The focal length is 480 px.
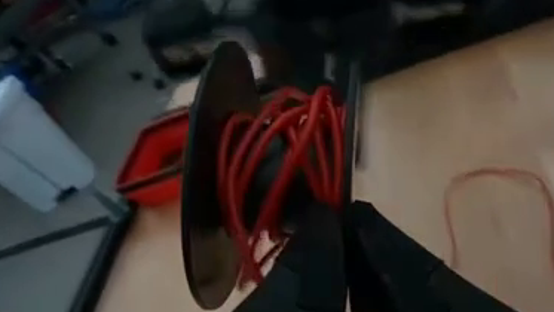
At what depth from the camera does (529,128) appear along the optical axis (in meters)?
0.400

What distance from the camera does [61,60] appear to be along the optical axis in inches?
170.17

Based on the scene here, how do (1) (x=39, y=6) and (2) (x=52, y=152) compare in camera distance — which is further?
(1) (x=39, y=6)

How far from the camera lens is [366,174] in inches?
18.40

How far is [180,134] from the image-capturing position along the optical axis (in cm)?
65.4

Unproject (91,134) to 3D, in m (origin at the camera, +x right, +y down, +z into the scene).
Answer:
(-1.146, -0.136, 3.056)

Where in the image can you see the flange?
(205, 196)

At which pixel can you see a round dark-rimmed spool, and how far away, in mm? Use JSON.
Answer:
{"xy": [265, 168], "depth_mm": 125}

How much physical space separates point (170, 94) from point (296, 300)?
287.3cm

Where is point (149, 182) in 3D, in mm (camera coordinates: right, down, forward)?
(-150, 30, 580)

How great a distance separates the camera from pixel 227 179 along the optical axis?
0.403 ft

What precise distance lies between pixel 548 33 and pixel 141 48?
3.559 metres

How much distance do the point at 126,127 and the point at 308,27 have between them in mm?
2784

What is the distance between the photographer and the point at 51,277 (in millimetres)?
2187

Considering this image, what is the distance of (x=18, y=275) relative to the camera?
7.679ft

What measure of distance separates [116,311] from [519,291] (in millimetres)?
401

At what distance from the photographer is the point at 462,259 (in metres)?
0.355

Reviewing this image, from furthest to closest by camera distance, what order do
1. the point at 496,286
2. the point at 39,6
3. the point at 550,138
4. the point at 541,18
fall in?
1. the point at 39,6
2. the point at 541,18
3. the point at 550,138
4. the point at 496,286

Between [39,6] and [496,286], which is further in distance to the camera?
[39,6]
